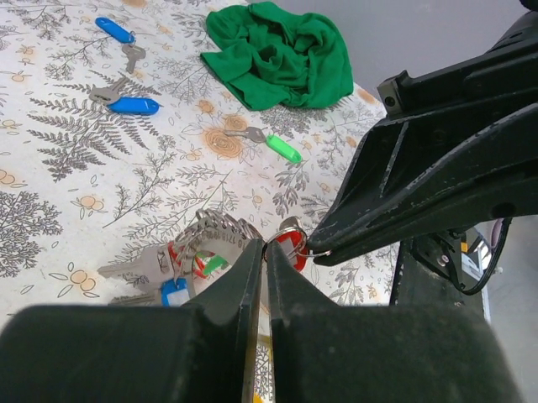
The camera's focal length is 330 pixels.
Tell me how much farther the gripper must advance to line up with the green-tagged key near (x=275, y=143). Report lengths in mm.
221mm.

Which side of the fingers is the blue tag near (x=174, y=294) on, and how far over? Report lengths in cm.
Left by 5.3cm.

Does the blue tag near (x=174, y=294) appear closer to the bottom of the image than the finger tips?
Yes.

